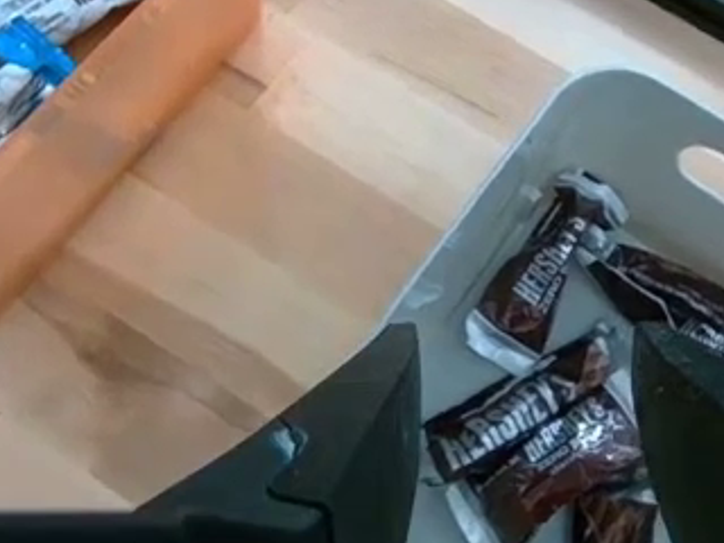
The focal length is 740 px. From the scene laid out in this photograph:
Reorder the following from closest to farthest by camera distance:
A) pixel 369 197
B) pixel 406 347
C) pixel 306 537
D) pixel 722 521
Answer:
pixel 306 537, pixel 722 521, pixel 406 347, pixel 369 197

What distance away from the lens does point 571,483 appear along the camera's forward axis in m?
0.225

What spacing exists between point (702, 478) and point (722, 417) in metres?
0.010

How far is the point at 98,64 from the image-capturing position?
0.224m

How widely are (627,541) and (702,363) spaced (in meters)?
0.160

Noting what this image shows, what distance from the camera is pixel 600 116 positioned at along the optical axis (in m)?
0.213

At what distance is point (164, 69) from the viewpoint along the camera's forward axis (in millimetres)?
257

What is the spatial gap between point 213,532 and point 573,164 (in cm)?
22.1

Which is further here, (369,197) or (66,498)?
(369,197)

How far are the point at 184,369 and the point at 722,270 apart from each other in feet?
0.603

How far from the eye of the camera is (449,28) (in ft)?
0.973

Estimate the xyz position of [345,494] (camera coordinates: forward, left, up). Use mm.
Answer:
(63, 1, -19)

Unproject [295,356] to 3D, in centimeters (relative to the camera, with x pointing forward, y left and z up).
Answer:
(25.9, 2.2, -2.9)

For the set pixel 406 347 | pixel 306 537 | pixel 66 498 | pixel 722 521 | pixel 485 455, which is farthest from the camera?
pixel 66 498

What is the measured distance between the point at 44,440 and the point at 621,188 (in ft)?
0.671

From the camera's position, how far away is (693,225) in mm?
229

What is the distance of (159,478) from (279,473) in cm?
19.8

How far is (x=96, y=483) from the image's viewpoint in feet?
0.818

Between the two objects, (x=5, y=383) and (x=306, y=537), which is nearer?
(x=306, y=537)

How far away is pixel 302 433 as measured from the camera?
73 millimetres

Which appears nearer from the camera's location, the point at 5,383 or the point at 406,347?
the point at 406,347

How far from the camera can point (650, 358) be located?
0.099 m

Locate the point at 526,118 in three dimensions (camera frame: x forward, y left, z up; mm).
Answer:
(283, -65, 60)
